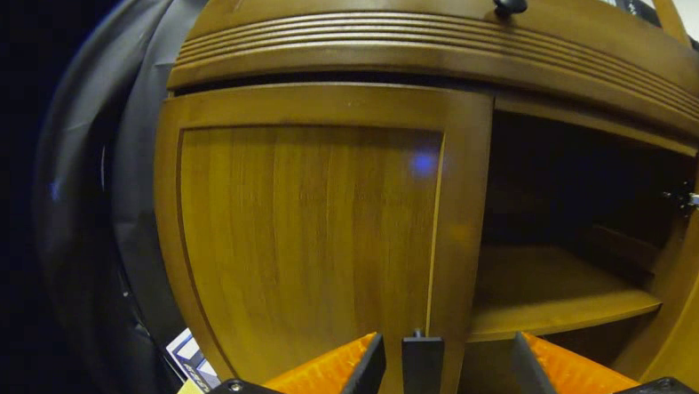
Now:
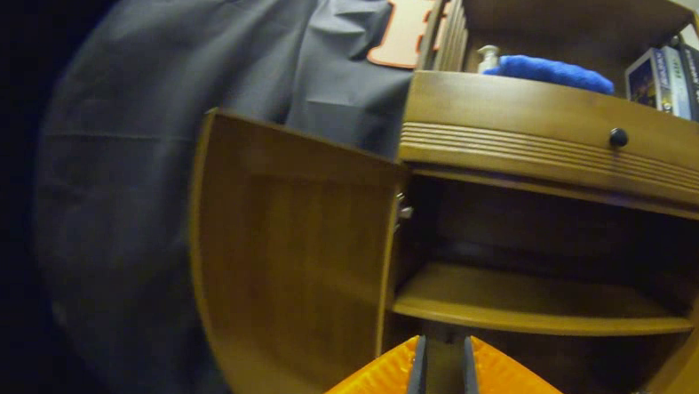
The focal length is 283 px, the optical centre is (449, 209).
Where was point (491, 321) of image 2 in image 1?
hidden
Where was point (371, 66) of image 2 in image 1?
hidden
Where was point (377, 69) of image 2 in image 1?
hidden
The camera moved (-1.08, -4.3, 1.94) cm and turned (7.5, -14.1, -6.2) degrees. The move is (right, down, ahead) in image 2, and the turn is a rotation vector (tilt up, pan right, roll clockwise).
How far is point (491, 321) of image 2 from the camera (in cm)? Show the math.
Same point in image 1: hidden, so can't triangulate
Estimated depth: about 35.3 cm
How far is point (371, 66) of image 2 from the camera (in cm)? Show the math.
Same point in image 1: hidden, so can't triangulate
Estimated depth: about 65.6 cm
